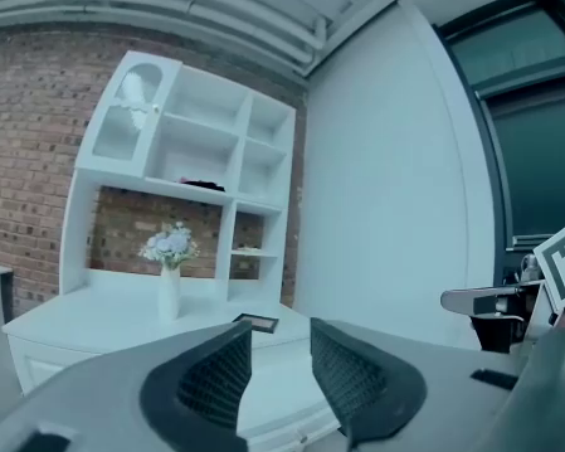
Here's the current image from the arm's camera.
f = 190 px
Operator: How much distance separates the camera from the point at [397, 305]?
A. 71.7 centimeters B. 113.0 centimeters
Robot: A
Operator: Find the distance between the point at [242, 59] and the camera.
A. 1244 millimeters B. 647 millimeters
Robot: A
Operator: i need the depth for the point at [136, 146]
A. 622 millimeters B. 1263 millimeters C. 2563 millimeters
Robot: A
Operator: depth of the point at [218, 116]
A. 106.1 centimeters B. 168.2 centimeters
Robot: A
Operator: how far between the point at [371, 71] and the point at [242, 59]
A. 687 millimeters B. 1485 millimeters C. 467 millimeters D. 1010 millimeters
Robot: D
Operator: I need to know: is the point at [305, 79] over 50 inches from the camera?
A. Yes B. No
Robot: A
